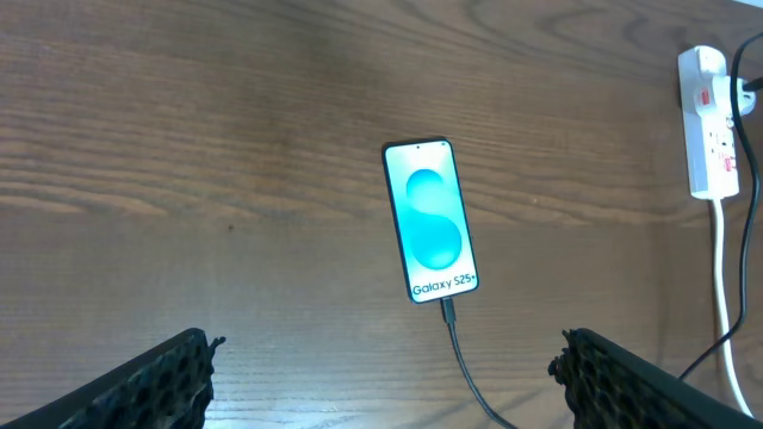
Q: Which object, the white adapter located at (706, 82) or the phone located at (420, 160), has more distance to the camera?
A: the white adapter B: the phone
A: A
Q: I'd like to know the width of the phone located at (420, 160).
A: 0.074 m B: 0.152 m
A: A
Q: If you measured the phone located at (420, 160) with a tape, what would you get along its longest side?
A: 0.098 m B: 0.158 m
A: B
